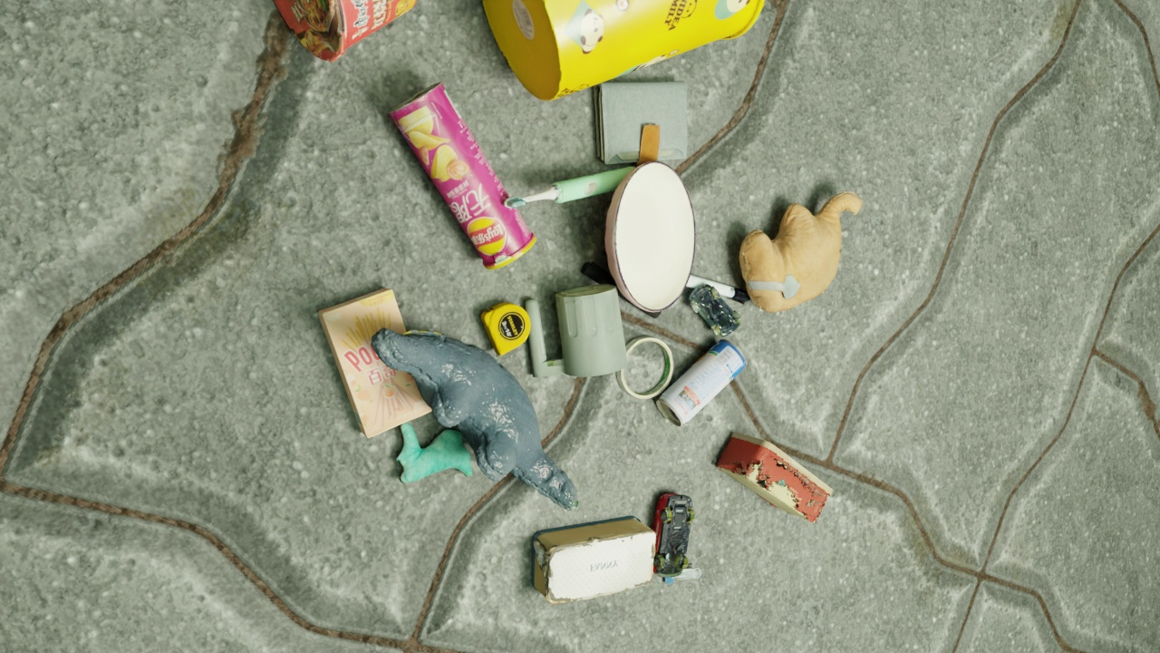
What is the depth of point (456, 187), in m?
0.921
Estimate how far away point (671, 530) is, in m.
1.167
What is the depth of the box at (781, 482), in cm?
123.6
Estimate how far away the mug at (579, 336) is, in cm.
105.7
